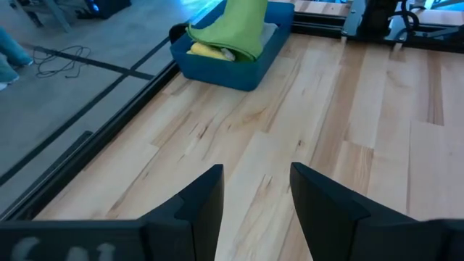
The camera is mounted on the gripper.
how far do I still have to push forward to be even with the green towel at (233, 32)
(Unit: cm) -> Approx. 34.0 centimetres.
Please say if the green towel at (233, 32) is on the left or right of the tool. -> Left.
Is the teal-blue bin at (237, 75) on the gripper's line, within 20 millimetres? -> Yes.
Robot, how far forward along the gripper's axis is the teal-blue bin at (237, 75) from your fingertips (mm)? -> Approx. 343 millimetres.
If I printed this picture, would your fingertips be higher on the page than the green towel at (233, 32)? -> No.
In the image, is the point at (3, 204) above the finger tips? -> No.
